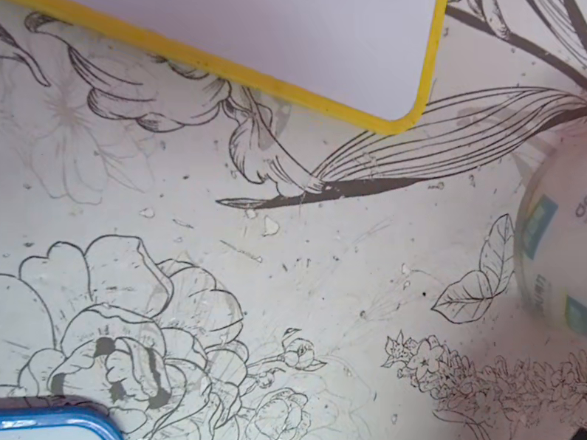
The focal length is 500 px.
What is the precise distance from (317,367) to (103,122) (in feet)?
0.414

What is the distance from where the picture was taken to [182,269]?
0.655 ft

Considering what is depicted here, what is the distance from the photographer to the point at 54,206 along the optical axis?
0.184 m

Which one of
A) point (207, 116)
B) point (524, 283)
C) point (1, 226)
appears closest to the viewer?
point (1, 226)

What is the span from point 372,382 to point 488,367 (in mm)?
74

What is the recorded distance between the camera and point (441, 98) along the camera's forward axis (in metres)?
0.239

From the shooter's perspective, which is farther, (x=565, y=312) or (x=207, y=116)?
(x=565, y=312)

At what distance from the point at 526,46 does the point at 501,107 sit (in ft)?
0.113

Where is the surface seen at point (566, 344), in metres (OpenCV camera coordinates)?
(0.168, 0.072, 0.283)

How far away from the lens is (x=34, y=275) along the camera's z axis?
0.599ft

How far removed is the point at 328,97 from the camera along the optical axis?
21.7cm

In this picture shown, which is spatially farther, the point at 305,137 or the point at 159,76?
the point at 305,137

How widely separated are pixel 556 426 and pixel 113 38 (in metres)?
0.303

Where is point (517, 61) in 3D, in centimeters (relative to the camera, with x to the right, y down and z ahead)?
(11.9, -7.8, 25.6)

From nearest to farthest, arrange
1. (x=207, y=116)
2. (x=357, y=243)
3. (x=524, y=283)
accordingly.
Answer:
(x=207, y=116) → (x=357, y=243) → (x=524, y=283)

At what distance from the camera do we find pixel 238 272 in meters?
0.208

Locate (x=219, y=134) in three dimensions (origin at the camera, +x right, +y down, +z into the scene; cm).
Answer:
(-2.7, -3.0, 20.3)

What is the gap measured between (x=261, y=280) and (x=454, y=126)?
12.0cm

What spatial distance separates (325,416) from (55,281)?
123 mm

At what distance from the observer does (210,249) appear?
203 millimetres

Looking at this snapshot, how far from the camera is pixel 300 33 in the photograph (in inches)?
8.33

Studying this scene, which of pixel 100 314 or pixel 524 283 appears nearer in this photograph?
pixel 100 314

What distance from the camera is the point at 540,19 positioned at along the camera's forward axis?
25.9 cm
